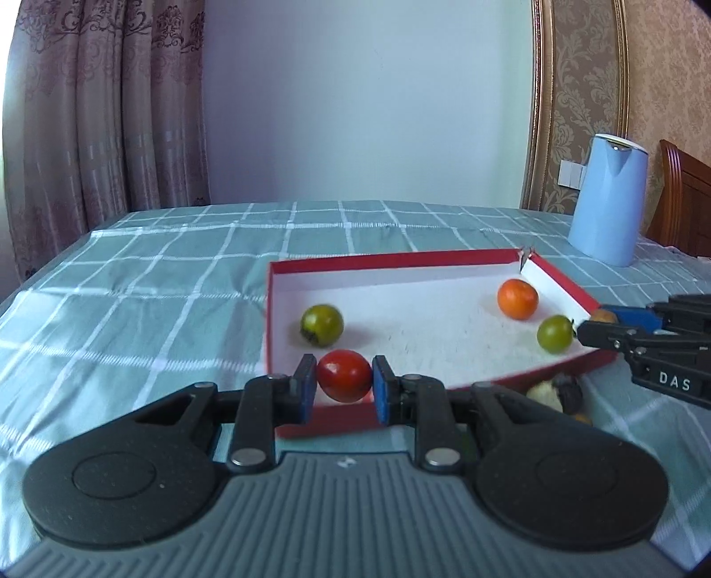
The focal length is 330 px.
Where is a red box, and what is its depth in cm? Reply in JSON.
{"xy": [400, 260], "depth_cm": 35.3}
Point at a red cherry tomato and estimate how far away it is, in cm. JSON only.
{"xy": [345, 376], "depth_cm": 13.6}
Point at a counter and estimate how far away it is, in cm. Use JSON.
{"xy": [133, 289], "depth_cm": 32.6}
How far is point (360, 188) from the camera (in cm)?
117.7
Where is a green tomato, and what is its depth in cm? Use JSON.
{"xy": [322, 325], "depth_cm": 25.0}
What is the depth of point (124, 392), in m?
0.198
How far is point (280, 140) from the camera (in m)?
1.140
